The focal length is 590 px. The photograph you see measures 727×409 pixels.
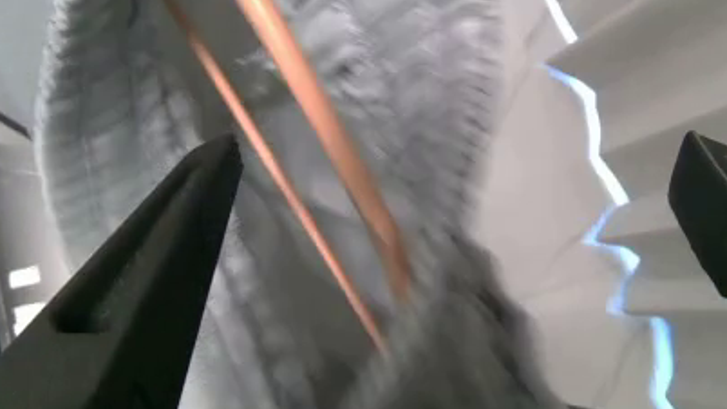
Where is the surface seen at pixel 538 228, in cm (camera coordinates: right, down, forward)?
(38.8, 5.3, 127.6)

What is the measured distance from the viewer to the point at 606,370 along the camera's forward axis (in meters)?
1.284

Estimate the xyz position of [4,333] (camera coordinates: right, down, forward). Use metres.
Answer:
(-0.413, 0.148, 0.717)

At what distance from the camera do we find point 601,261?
1326 mm

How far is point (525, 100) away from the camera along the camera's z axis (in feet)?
4.312

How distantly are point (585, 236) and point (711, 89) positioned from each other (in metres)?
0.431

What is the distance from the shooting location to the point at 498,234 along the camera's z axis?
4.059 feet

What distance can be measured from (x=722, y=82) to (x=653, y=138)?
0.201 meters

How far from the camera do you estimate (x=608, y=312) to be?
4.301ft

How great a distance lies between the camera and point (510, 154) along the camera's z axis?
1.278 meters

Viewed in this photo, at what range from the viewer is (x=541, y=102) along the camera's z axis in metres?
1.328

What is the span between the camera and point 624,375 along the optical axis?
1295mm

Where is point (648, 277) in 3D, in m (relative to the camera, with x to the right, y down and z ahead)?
(0.635, 0.164, 1.262)

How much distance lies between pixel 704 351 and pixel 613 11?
2.465ft

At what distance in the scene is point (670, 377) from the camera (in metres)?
1.289
